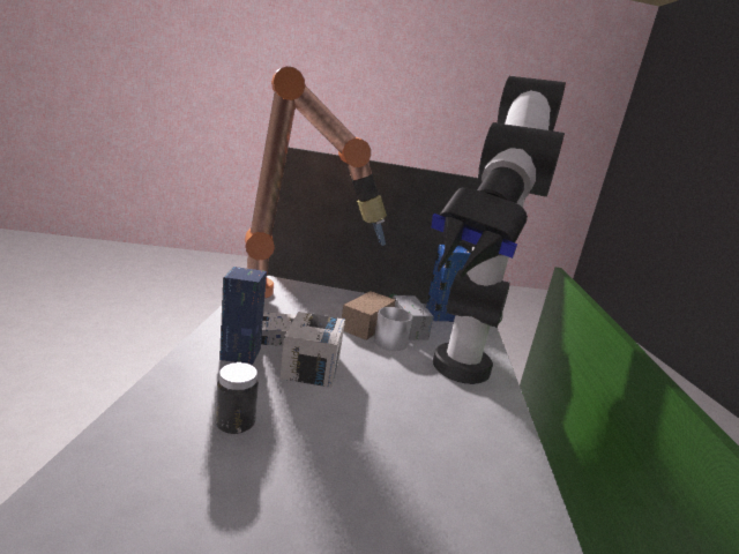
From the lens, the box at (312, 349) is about 34.6 inches away.
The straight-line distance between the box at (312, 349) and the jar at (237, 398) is 7.9 inches.
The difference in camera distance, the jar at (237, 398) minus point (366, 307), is -16.6 inches.
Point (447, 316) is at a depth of 51.0 inches.
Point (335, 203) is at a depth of 56.6 inches.
